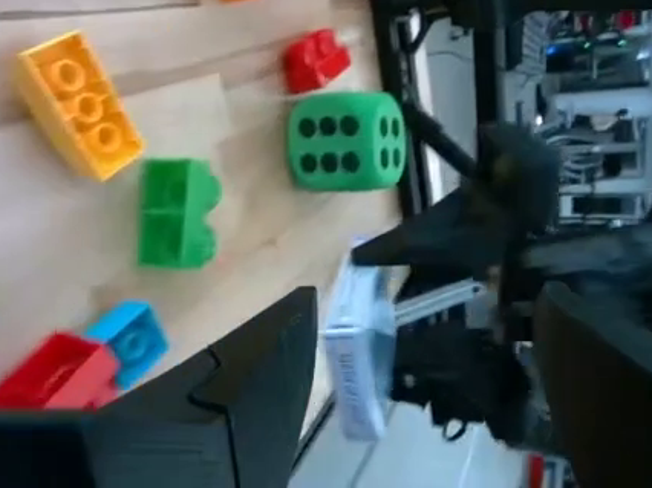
1. If the goal is to close the gap to the yellow block at x=66, y=89, should the gripper travel up or down in the image?
up
2. Would the yellow block at x=66, y=89 have to shift to the right or to the left to be centred horizontally in the shot?
right
3. Is the gripper located left or right of the green dotted die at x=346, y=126 in the camera view?
right
4. Tell me if the red block at x=316, y=57 is on the right or left side of the gripper as shown in the photo.
left
5. If the green dotted die is the reference, is the yellow block at x=66, y=89 farther from the camera or closer?
closer
6. Is the red block at x=316, y=57 closer to the camera than the yellow block at x=66, y=89? Answer closer if so, farther if not.
farther
